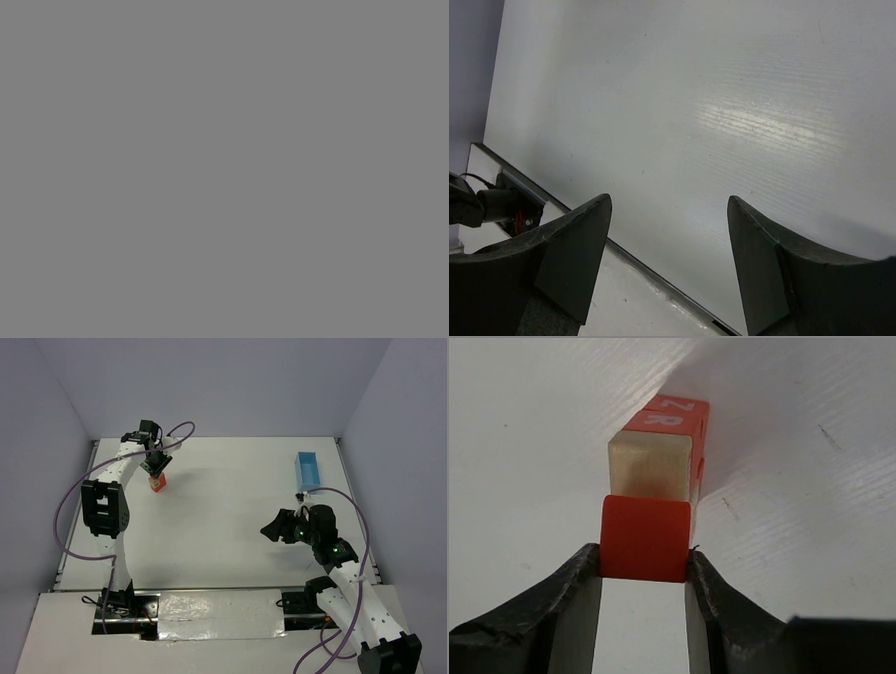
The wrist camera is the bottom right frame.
How far into the scene is the tan block seen at <651, 465>, counting from the camera? Answer in meters.
0.144
What distance is the lettered red-orange block seen at <667, 415> from the camera at? Answer in meters.
0.175
Give an estimate of the distance between point <543, 359> and point <623, 371>. Answer in meters.
0.044
Not the pixel distance, the real one: how far is the tan block seen at <651, 465> from the plain red-orange block seen at <645, 539>? Answer in meters.
0.028
Need depth of the plain red-orange block seen at <645, 539> from the camera. Answer in meters.
0.134
how far away is point <745, 419> from the camera in this shot
Answer in meters.
0.208
